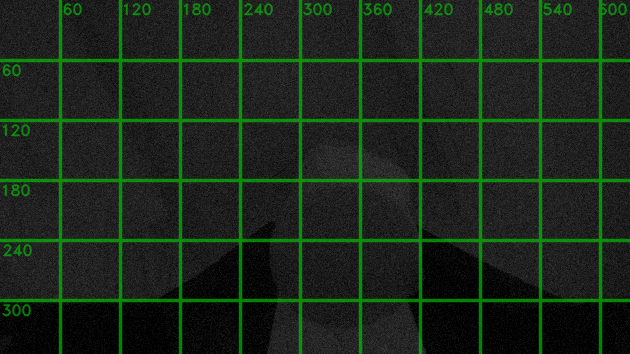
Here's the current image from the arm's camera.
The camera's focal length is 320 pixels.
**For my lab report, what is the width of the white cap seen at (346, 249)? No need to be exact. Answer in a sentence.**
Width-wise, the white cap seen at (346, 249) comes in at 4 cm.

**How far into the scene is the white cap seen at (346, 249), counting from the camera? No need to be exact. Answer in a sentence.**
Looking through the camera, the white cap seen at (346, 249) is about 8 cm away.

